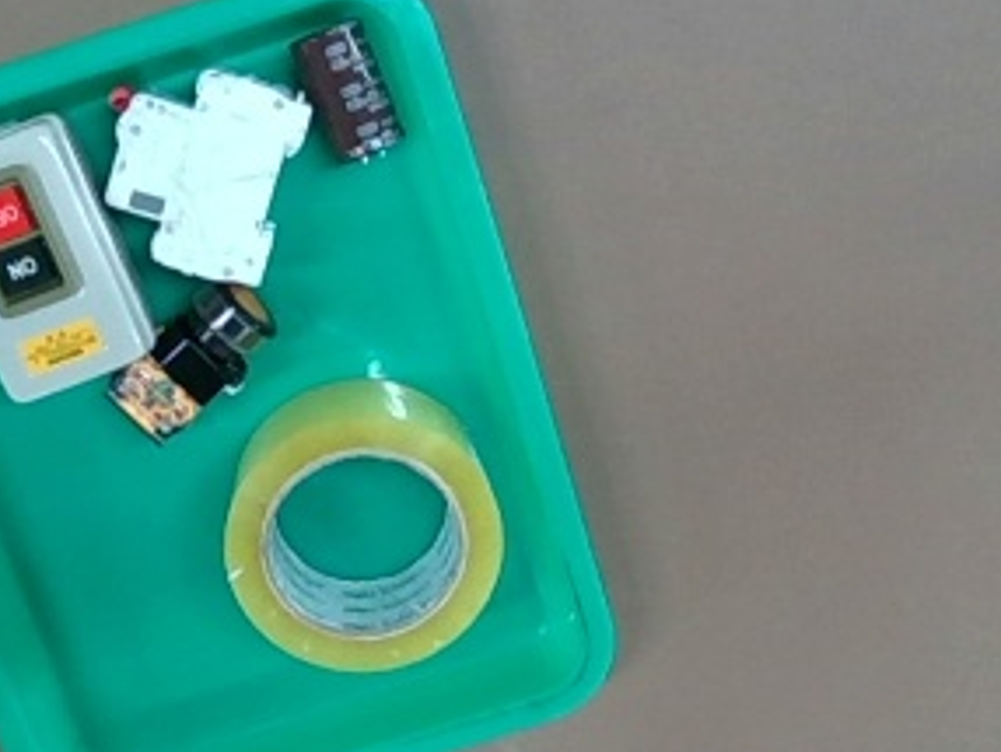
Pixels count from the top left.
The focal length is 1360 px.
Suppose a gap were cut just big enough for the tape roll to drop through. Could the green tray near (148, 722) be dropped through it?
No.
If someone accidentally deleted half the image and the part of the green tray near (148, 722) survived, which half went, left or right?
Right.
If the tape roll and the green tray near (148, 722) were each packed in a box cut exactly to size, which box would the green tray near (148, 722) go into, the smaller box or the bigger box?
The bigger box.
